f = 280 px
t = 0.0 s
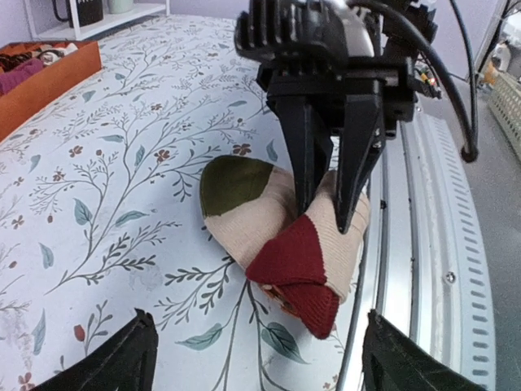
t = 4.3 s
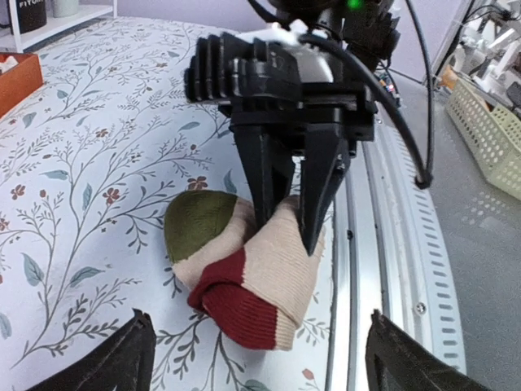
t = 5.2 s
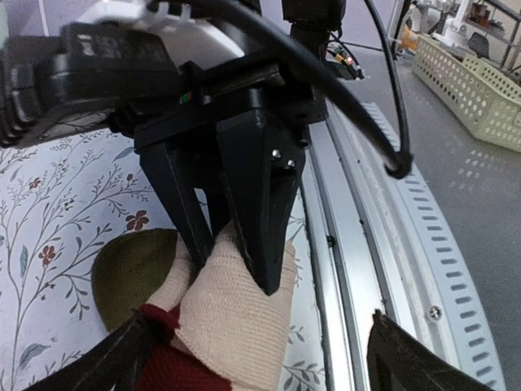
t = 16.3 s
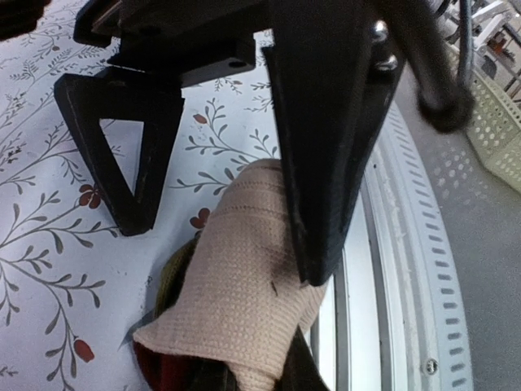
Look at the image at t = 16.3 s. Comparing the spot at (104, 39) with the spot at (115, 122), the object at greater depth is the spot at (115, 122).
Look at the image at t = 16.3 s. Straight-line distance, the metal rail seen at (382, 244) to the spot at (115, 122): 0.190 m.
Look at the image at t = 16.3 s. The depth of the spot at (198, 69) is 0.112 m.
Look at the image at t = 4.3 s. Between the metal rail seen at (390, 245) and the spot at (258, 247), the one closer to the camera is the spot at (258, 247).
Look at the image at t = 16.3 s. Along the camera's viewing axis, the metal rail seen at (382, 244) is 0.166 m out.
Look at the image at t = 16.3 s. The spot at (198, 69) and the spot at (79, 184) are 0.087 m apart.
